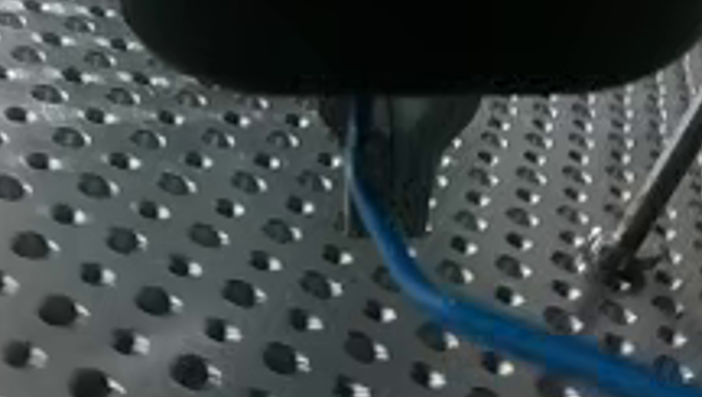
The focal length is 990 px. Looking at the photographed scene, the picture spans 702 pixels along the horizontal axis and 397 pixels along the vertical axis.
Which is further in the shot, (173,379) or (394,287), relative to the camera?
(394,287)

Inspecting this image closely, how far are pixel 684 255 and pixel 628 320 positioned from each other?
0.048 m

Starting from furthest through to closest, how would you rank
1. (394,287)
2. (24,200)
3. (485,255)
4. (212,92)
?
(212,92) > (485,255) > (394,287) > (24,200)

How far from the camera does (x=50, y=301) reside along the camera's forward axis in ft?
0.630

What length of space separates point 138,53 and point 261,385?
0.434ft

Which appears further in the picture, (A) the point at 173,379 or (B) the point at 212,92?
(B) the point at 212,92

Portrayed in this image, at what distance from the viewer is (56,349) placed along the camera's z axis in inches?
7.12

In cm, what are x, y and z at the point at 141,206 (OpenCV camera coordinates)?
(-4.9, 0.2, 22.9)

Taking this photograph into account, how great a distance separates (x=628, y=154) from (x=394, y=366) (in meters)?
0.170

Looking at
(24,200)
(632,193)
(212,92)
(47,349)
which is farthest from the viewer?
(632,193)

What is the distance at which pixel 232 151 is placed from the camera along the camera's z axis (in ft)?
0.854

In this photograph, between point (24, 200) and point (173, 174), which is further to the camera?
point (173, 174)

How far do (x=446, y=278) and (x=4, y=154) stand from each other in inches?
4.34

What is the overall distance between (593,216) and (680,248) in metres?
0.028

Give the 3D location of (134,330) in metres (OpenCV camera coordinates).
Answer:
(-0.042, 0.026, 0.192)

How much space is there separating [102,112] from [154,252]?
5.8 centimetres

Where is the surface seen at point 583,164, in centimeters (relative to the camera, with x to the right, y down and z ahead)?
(7.6, -1.1, 32.7)

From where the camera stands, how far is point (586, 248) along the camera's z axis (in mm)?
279

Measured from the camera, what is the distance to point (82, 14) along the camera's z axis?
29.6 centimetres

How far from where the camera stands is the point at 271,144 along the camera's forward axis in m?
0.269

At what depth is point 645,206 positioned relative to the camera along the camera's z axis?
268 mm

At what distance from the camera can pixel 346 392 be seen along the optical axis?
7.99 inches

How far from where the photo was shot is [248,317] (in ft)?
0.678
